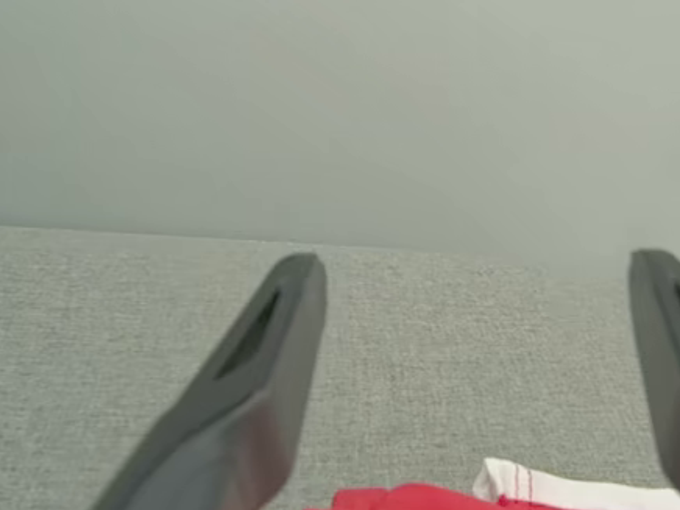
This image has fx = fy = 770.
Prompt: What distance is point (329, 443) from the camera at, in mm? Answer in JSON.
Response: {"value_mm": 285}

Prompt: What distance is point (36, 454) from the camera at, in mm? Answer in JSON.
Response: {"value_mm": 267}

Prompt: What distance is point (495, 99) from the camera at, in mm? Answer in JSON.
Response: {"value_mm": 620}

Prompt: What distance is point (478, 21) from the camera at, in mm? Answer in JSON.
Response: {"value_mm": 572}

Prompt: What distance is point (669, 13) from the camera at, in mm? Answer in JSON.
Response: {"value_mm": 581}

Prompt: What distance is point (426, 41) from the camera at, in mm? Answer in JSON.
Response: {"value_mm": 580}

